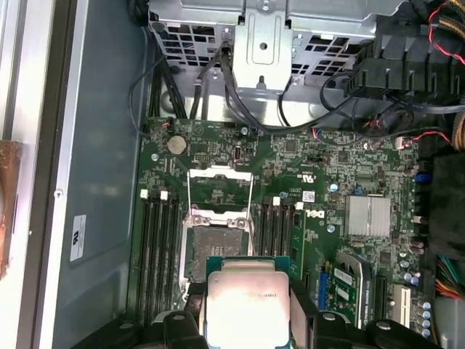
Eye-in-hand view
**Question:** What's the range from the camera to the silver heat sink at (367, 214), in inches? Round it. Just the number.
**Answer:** 12

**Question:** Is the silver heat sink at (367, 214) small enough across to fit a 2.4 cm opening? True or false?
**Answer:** false

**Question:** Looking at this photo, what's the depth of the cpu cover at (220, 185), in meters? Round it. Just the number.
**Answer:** 0.31

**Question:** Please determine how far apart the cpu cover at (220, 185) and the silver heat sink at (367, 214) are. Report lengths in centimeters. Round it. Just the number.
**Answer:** 16

